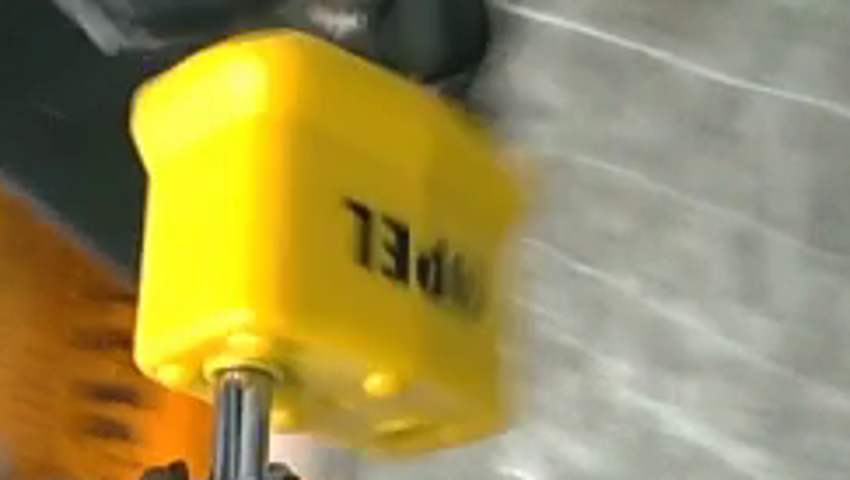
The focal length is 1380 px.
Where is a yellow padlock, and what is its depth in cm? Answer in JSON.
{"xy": [330, 204], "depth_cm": 13.4}
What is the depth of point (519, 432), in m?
0.462
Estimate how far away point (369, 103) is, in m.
0.140
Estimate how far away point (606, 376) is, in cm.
44.2
